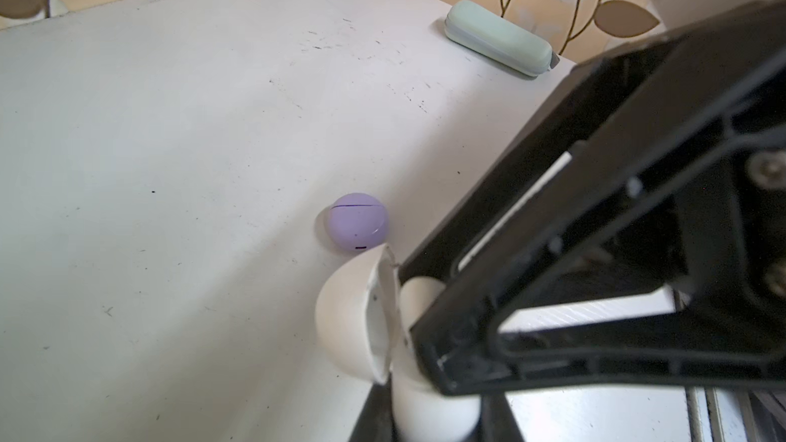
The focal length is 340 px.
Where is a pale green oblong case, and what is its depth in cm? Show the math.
Position in the image: (476, 28)
Edges: (448, 14), (552, 66)
Size in pixels = √((552 − 448)² + (66 − 14)²) = 116 px
Real size ≈ 18.4 cm
Distance from the camera = focal length × real size / size in pixels = 340 × 18.4 / 116 = 53.9 cm
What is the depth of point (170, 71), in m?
0.356
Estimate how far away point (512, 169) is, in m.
0.086
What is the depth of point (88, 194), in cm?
25.2
